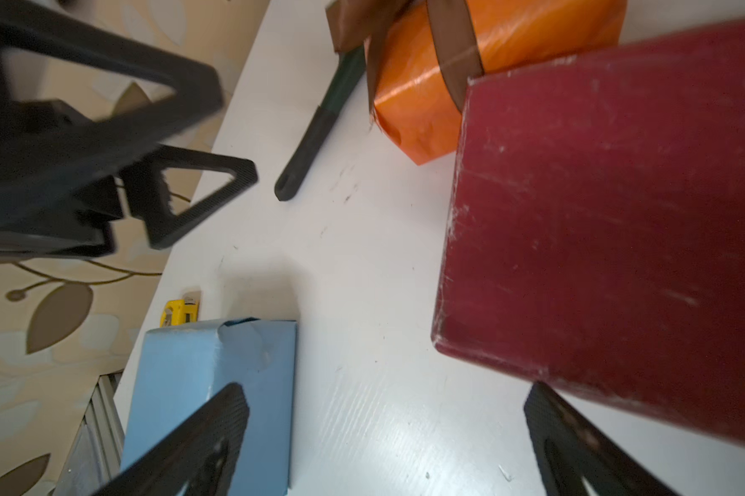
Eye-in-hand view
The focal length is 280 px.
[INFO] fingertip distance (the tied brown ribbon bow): 18.7 cm.
